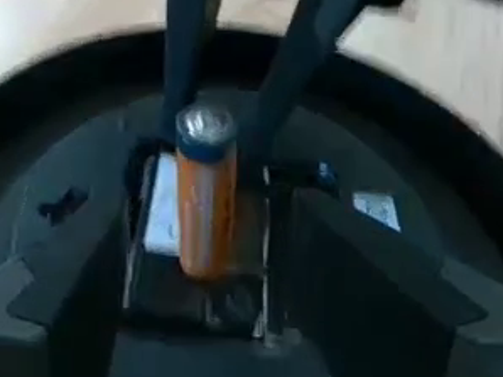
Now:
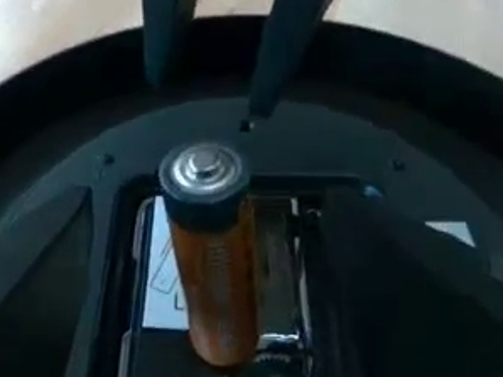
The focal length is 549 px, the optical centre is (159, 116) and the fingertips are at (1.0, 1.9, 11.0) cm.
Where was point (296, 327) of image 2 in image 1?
[257, 259]
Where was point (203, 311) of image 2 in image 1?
[191, 228]
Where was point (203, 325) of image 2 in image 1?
[190, 241]
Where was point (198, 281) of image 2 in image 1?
[192, 201]
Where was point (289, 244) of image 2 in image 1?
[260, 201]
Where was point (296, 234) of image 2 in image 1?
[266, 196]
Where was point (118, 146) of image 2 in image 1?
[132, 116]
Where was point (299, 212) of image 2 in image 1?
[269, 181]
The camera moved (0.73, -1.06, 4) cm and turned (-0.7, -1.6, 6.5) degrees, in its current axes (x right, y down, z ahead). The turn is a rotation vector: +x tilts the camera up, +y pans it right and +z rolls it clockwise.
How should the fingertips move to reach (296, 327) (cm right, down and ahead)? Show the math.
Same point in image 1: (257, 259)
Lens distortion: small
Corrected for the turn = (257, 259) rotated by (0.7, 1.6, -6.5) degrees = (288, 240)
Parallax in y = 240 - 327 = -87 px
Pixels from centre = 240 - 116 = 124 px
Depth = (focal length * move down - pixels from centre * move ahead) / parallax = (549 * (-1.06) - 124 * 4) / (-87) = (-581.94 - 496) / (-87) = -1077.94 / (-87) = 12.4 cm
Right of the camera = (x - centre x) * depth / focal length = (296 - 159) * 12.4 / 549 = 3.1 cm
Down from the camera = (y - centre y) * depth / focal length = (327 - 116) * 12.4 / 549 = 4.8 cm
From the fingertips = (right, down, depth) - fingertips = (3.1, 4.8, 12.4) - (1.0, 1.9, 11.0) = (2.1, 2.9, 1.4) cm
Would the fingertips close on that exact spot? no
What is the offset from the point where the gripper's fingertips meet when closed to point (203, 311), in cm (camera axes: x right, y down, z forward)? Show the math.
Same point in image 1: (191, 228)
Lens distortion: small
Corrected for the turn = (191, 228) rotated by (0.7, 1.6, -6.5) degrees = (218, 216)
Parallax in y = 216 - 311 = -95 px
Pixels from centre = 216 - 116 = 100 px
Depth = (focal length * move down - pixels from centre * move ahead) / parallax = (549 * (-1.06) - 100 * 4) / (-95) = (-581.94 - 400) / (-95) = -981.94 / (-95) = 10.3 cm
Right of the camera = (x - centre x) * depth / focal length = (203 - 159) * 10.3 / 549 = 0.8 cm
Down from the camera = (y - centre y) * depth / focal length = (311 - 116) * 10.3 / 549 = 3.7 cm
From the fingertips = (right, down, depth) - fingertips = (0.8, 3.7, 10.3) - (1.0, 1.9, 11.0) = (-0.2, 1.8, -0.7) cm
Would the fingertips close on that exact spot? maybe
